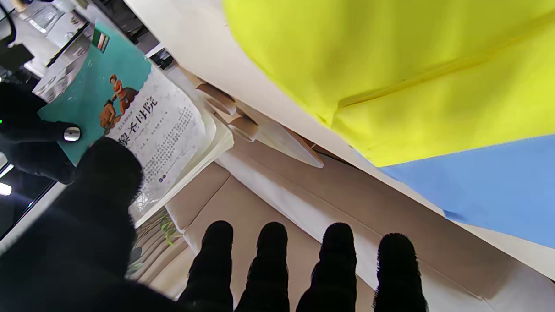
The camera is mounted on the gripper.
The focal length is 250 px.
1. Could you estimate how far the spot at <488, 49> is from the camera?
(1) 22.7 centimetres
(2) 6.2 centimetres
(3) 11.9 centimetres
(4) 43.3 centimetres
3
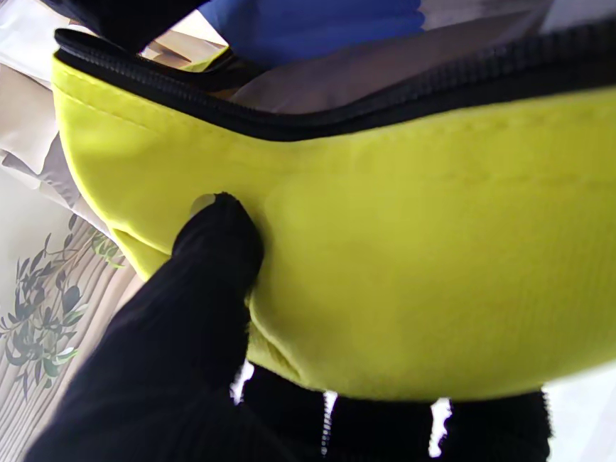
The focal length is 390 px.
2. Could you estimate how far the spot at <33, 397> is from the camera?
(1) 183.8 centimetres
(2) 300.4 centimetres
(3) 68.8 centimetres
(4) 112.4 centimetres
3
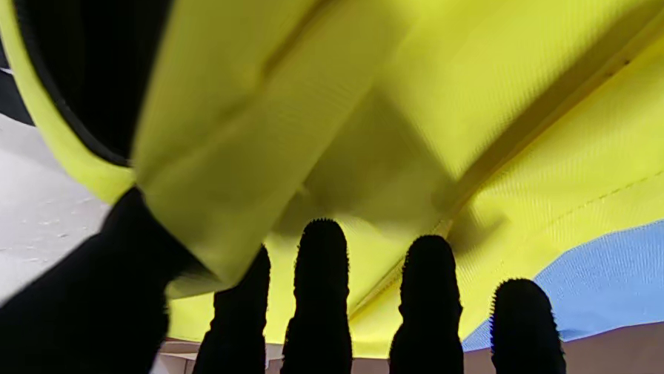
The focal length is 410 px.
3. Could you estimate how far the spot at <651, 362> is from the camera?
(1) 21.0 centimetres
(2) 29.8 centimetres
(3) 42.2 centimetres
3
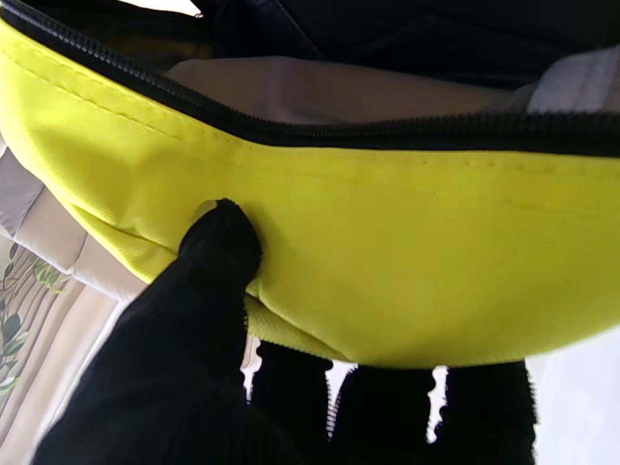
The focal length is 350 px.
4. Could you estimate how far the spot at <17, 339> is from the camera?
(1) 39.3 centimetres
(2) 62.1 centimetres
2
